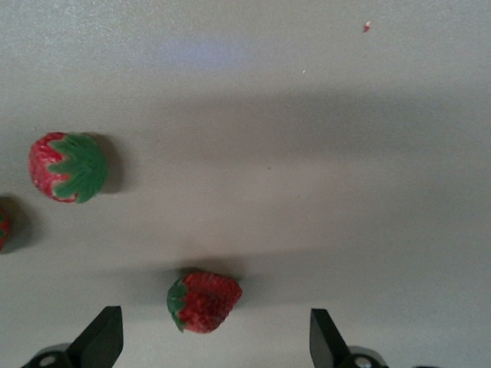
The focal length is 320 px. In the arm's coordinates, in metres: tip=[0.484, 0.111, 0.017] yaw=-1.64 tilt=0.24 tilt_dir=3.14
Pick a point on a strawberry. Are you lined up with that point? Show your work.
Strawberry: pixel (202, 298)
Going straight down, the gripper lands at: (219, 314)
Gap right in the image ≈ -0.009 m
Gap up in the image ≈ 0.007 m
Image right, in the arm's axes = (cos(yaw), sin(yaw)) = (cos(-1.64), sin(-1.64)) = (-0.069, -0.998)
Image up, in the arm's axes = (-sin(yaw), cos(yaw)) = (0.998, -0.069)
Move = gap right × image right + gap up × image up = -0.009 × (-0.069, -0.998) + 0.007 × (0.998, -0.069) = (0.008, 0.008) m
Target = tip + move = (0.484, 0.111) + (0.008, 0.008) = (0.492, 0.119) m
Length of the move = √(0.008² + 0.008²) = 0.011 m
Lined up (within 0.02 m)? 0.011 < 0.02, so yes
